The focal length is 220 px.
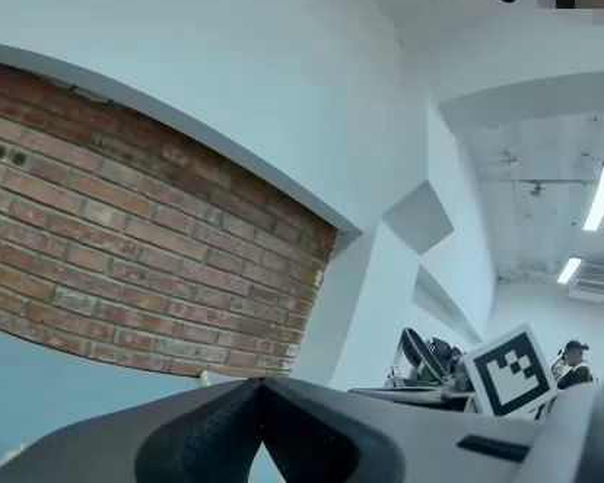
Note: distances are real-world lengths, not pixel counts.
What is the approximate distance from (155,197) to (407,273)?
100.5 centimetres

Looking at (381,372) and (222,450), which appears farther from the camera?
(381,372)

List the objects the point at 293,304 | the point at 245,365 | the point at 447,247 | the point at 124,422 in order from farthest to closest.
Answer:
the point at 447,247
the point at 293,304
the point at 245,365
the point at 124,422

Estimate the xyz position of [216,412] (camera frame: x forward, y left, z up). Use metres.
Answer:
(0.062, 0.029, -0.062)

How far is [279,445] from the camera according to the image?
78 mm

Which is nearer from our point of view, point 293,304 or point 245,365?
point 245,365

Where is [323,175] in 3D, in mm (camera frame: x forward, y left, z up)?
(708, -70, 209)

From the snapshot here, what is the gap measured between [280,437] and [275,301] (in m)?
0.686

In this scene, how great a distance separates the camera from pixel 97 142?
39.9 centimetres

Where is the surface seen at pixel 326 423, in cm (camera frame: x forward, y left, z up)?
(6.1, -1.1, -6.1)

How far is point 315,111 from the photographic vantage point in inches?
27.48

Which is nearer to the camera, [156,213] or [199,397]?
[199,397]

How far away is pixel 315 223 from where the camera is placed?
0.873 metres

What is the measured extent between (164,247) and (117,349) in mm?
315

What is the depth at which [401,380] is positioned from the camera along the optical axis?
0.973 m

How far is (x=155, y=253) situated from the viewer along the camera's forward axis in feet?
1.644

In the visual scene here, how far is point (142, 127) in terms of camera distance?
47.6 centimetres

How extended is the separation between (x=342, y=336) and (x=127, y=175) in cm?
82.1

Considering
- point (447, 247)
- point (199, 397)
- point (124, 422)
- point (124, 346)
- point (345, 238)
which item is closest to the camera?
point (124, 422)

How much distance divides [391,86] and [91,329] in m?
1.622

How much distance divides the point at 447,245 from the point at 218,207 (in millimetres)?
1529

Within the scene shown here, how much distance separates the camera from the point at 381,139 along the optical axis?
0.951 metres

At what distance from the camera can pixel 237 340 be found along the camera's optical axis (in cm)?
65.0
